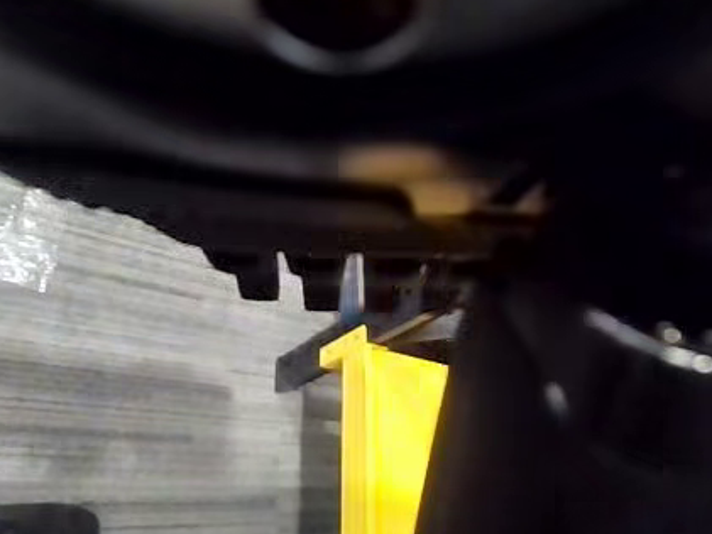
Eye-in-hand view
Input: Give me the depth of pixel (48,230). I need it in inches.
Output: Approximately 24.8 in
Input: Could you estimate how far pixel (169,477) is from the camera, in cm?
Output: Approximately 57.7 cm
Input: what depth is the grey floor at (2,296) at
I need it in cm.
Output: Approximately 57.2 cm
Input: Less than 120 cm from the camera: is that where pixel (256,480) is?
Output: Yes
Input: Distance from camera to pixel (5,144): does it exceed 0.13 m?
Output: No
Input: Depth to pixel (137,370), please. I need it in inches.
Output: Approximately 24.0 in
